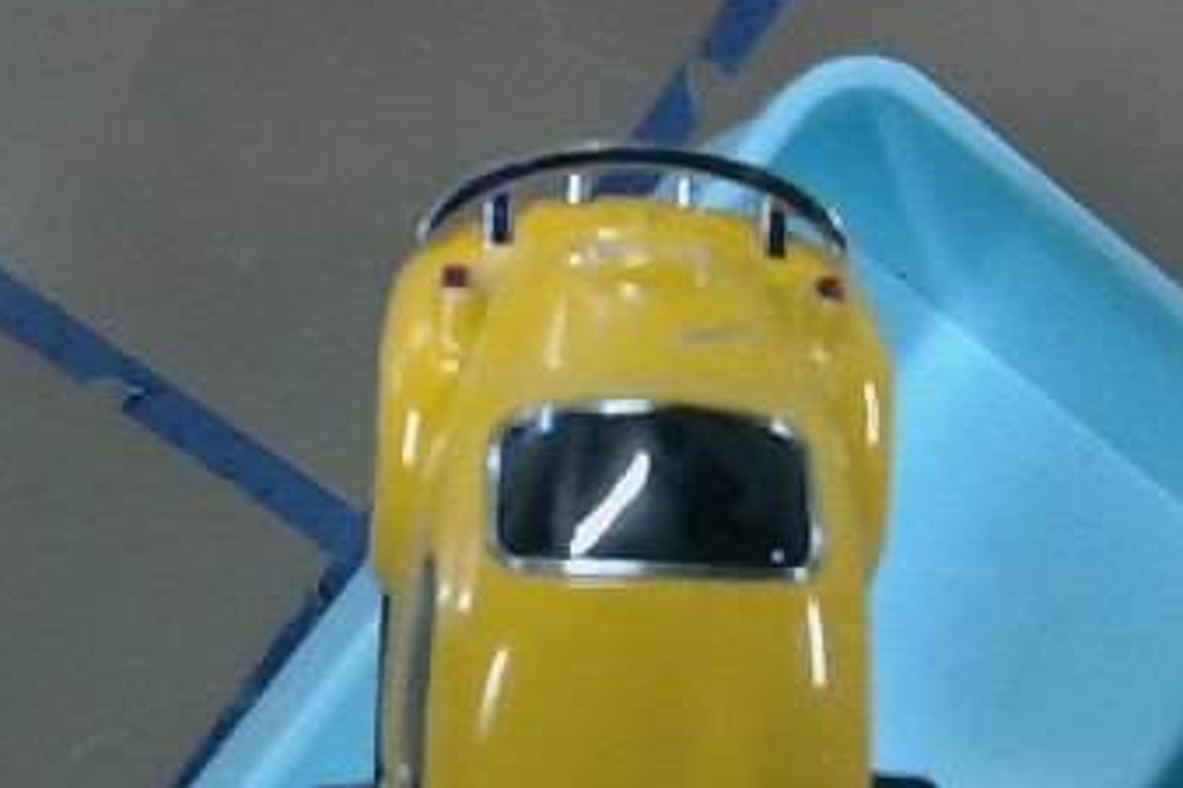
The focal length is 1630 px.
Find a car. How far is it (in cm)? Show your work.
Pixel: (631, 365)
Opposite edges: (385, 633), (864, 638)
Size in the image = sqrt((864 - 385)^2 + (638 - 633)^2) = 479 px
Physical size: about 4.4 cm
Depth = focal length * physical size / size in the image = 1630 * 4.4 / 479 = 15.0 cm
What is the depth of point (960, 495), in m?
0.33
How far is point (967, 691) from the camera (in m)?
0.33
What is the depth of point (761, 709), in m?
0.14
